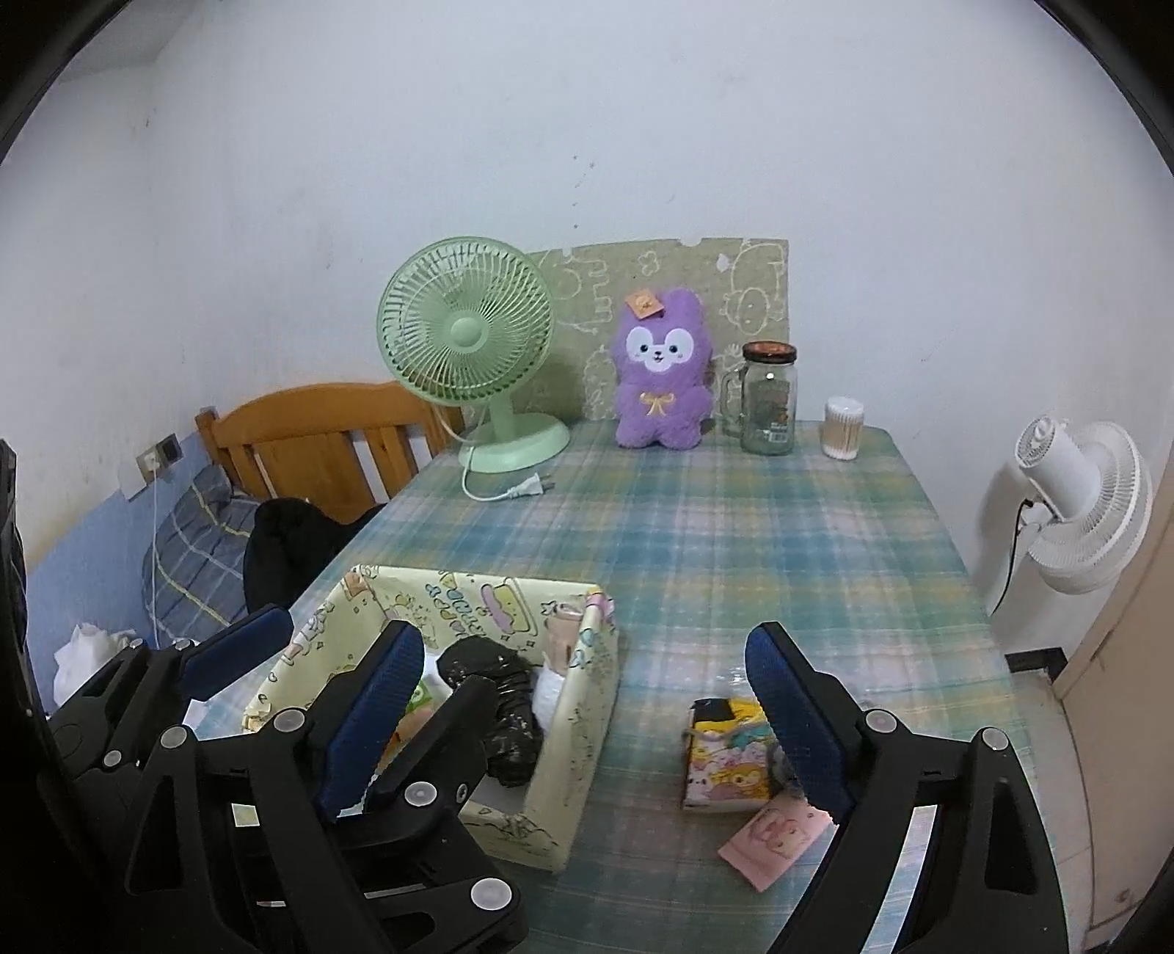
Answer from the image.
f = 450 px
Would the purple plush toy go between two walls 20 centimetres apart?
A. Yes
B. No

A

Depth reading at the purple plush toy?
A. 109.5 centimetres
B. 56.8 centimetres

B

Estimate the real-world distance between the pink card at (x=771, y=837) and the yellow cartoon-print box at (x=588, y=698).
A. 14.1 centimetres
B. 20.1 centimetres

A

